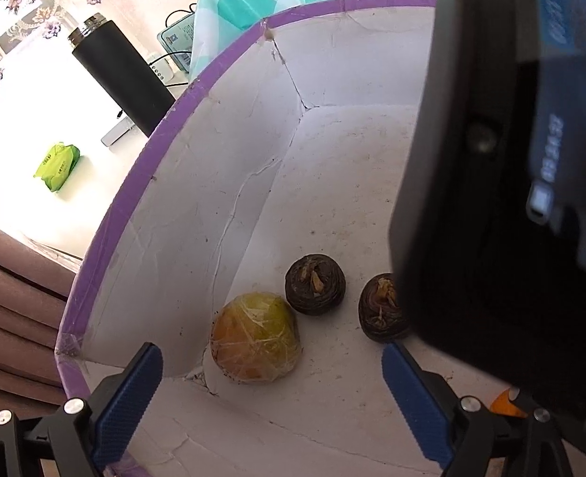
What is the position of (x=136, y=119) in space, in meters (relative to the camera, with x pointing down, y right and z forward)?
(-0.167, -0.208, 0.328)

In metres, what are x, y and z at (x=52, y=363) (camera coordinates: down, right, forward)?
(0.243, -0.490, 0.396)

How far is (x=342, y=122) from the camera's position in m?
0.271

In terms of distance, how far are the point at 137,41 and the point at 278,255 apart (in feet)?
3.208

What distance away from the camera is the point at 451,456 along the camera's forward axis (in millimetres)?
52

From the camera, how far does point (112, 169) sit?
1.387 feet

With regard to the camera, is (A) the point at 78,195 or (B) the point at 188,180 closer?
(B) the point at 188,180

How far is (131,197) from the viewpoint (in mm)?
144

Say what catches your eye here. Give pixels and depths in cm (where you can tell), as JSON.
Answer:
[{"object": "film-wrapped yellow-green fruit", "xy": [255, 339]}, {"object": "green packet", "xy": [56, 167], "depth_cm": 52.8}, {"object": "black flask", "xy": [119, 80], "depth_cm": 27.5}]

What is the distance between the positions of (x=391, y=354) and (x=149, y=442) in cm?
10.8

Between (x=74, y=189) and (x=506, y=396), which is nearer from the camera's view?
(x=506, y=396)

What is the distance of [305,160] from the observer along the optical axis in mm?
263

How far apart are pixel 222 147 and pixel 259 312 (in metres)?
0.124

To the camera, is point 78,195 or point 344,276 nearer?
point 344,276

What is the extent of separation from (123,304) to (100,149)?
1.872 ft

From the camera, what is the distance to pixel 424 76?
0.727 feet

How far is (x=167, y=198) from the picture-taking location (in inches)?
6.59

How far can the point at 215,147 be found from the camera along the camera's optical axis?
20.1cm
